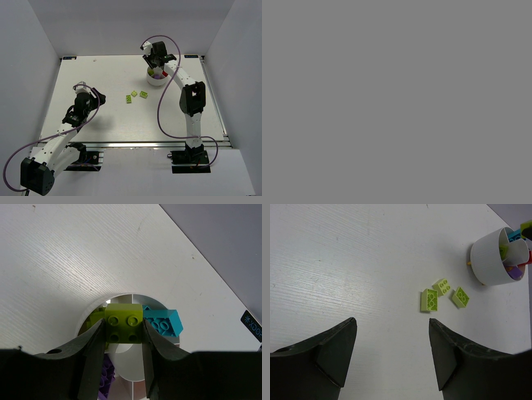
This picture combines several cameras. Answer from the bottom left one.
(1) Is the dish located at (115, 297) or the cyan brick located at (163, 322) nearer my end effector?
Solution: the dish
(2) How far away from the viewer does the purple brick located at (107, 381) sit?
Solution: 20.1 cm
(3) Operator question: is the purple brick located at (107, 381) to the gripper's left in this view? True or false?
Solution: true
